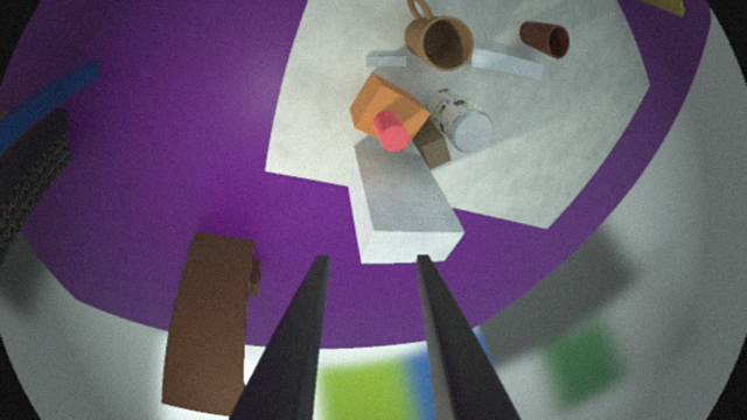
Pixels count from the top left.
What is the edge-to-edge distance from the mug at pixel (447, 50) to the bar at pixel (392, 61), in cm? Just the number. 1.1
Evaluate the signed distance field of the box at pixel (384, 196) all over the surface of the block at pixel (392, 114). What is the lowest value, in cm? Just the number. 4.4
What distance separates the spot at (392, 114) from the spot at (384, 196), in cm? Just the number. 11.6
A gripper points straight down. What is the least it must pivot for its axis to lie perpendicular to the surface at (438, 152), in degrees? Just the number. 0
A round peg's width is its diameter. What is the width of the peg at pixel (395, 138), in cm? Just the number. 3.7
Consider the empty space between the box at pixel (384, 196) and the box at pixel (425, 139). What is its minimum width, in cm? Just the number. 2.5
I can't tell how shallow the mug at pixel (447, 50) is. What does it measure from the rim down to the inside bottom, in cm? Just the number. 8.3
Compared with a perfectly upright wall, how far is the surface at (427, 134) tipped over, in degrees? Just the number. 0
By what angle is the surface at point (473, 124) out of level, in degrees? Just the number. 0
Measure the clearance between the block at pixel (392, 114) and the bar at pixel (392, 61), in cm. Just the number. 1.1
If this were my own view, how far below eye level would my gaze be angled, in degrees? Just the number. 44
